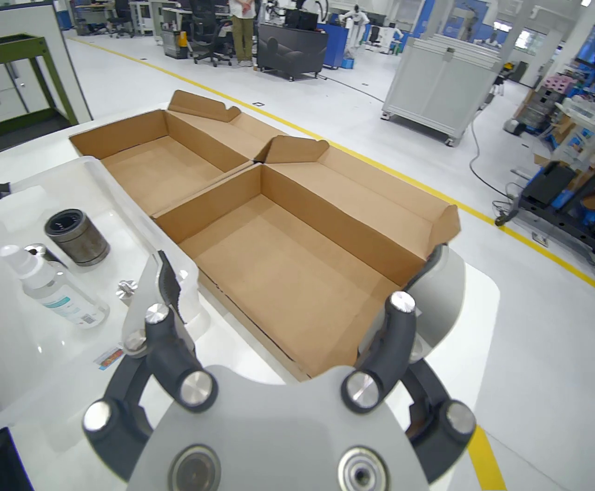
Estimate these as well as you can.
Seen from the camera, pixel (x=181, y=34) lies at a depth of 3.51 m.
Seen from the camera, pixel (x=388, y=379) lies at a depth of 0.06 m.
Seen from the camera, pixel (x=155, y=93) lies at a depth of 2.43 m.
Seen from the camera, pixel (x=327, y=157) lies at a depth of 0.57 m.
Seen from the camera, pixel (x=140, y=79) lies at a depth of 2.70 m.
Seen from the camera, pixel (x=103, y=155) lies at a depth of 0.49 m.
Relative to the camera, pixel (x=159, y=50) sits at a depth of 3.92 m.
